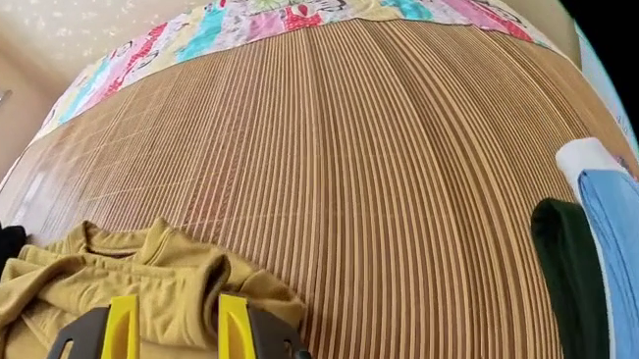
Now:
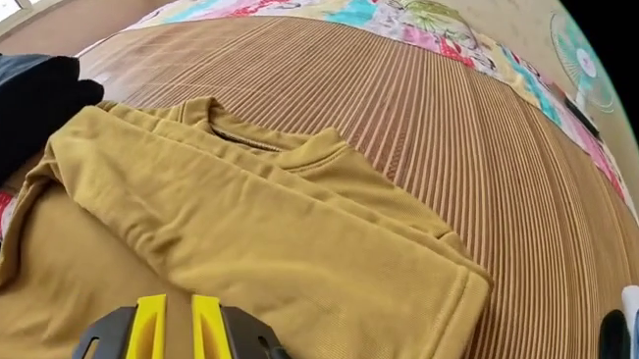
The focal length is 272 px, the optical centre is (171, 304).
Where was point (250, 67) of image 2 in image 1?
[117, 160]
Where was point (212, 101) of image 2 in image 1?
[86, 224]
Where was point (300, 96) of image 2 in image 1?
[152, 178]
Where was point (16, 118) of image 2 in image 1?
out of view
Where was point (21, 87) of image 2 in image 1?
out of view
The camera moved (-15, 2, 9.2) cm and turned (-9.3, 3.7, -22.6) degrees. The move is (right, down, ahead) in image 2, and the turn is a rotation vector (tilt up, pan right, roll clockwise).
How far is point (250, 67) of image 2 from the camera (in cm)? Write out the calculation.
Match in image 1: (117, 160)
Lens distortion: too large to triangulate
Estimated depth ≈ 38.1 cm
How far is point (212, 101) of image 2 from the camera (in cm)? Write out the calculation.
Match in image 1: (86, 224)
Lens distortion: too large to triangulate
Estimated depth ≈ 31.3 cm
